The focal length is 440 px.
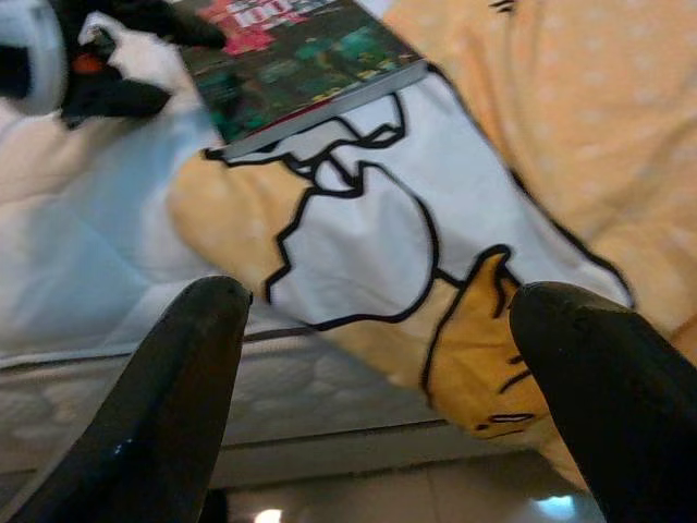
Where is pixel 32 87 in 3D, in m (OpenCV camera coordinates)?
(-0.157, -0.085, 0.218)

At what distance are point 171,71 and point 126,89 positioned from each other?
7.6 cm

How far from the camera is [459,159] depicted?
0.850ft

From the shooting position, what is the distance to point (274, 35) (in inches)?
12.67

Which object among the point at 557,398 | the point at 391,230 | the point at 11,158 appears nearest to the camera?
the point at 557,398

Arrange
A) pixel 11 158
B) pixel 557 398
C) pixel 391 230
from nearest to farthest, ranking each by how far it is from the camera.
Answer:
pixel 557 398
pixel 391 230
pixel 11 158

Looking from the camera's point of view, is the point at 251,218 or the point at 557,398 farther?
the point at 251,218

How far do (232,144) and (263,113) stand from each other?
2.9cm

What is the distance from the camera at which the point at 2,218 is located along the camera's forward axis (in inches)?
10.95

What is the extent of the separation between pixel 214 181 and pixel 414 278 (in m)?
0.130

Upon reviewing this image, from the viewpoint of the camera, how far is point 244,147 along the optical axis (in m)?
0.263

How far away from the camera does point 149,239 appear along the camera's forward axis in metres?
0.278

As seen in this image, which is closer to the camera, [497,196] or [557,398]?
[557,398]

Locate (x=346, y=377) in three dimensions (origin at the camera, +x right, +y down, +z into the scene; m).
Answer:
(-0.002, 0.094, 0.350)

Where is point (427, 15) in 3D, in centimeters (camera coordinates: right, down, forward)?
(5.5, -17.2, 30.9)

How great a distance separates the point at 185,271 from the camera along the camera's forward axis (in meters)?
0.278

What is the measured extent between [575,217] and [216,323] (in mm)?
231

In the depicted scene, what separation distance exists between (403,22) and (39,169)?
0.877ft

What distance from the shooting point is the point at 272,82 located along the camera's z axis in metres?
0.289

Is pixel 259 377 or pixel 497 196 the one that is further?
pixel 259 377

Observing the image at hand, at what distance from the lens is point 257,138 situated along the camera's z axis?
0.865 feet

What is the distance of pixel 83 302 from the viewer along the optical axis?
278 millimetres

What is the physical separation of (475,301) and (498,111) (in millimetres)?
117
